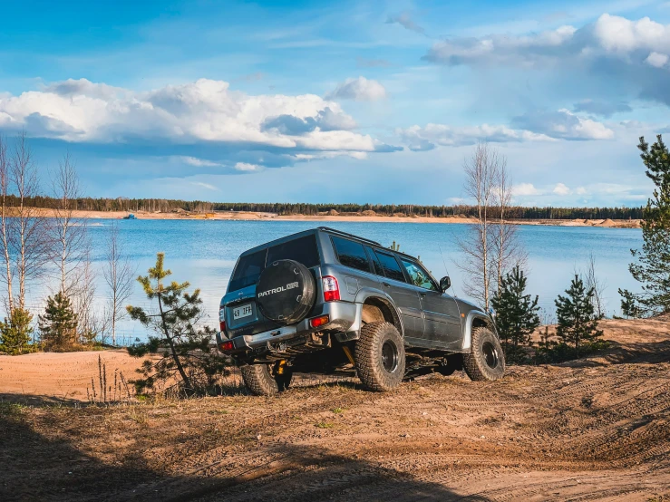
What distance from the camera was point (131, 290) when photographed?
37219 millimetres

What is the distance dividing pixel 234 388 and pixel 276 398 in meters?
4.46

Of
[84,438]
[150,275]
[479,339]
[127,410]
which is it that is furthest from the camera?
[150,275]

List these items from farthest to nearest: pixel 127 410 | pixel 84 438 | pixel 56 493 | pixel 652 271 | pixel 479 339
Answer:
pixel 652 271 > pixel 479 339 > pixel 127 410 > pixel 84 438 > pixel 56 493

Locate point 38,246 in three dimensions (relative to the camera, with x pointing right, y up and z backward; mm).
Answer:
(-12874, 217, -27672)

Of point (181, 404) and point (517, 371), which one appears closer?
point (181, 404)

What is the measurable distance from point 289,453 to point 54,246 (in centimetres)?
2739

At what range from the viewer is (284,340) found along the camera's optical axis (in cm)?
804

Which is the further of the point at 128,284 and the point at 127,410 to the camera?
the point at 128,284

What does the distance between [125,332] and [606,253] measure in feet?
201

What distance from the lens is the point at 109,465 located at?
552 centimetres

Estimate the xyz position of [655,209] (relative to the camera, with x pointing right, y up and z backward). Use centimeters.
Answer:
(946, 122, -1884)

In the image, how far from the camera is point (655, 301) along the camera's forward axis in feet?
64.9

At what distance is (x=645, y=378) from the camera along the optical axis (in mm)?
9719

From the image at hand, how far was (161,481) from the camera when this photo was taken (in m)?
5.12

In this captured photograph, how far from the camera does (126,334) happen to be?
28.7m

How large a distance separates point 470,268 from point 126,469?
42474mm

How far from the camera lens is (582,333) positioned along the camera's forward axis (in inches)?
794

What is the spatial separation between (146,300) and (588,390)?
2923cm

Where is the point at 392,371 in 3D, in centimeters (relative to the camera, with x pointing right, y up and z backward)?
(78, -166, -872)

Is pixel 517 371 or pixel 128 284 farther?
pixel 128 284

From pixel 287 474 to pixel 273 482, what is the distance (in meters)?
0.23

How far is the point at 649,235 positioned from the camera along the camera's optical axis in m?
19.2
